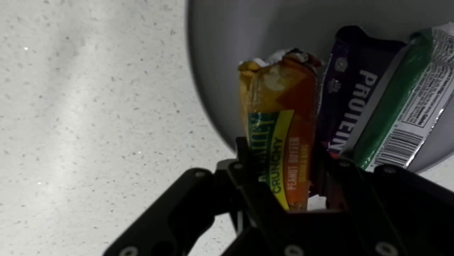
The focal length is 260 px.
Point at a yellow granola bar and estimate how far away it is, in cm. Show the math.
Position in the image: (283, 132)
Edges: (244, 126), (314, 131)
Apparent size = √((314 - 244)² + (131 - 126)²) = 70 px
Real size ≈ 3.9 cm
Depth = focal length × real size / apparent size = 260 × 3.9 / 70 = 14.5 cm
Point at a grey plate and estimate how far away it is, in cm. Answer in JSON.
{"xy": [220, 78], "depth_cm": 18.4}
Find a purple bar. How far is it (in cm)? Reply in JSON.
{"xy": [351, 89], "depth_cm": 17.1}
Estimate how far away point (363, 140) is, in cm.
20.3
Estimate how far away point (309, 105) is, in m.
0.135
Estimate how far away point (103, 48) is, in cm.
17.4
